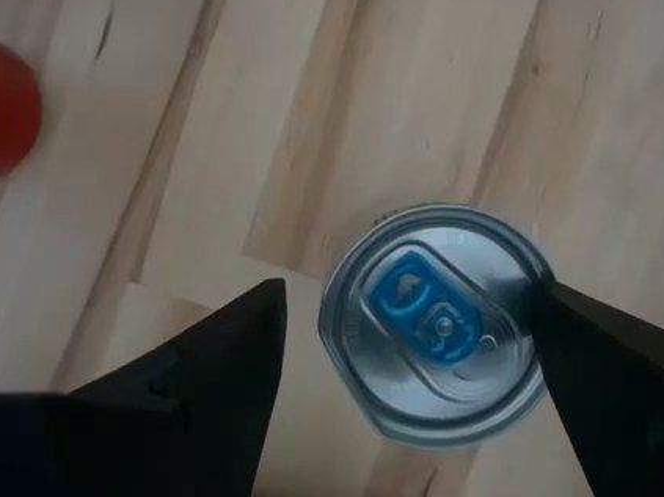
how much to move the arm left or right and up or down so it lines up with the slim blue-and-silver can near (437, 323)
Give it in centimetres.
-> 0.4 cm to the right, 0.5 cm down.
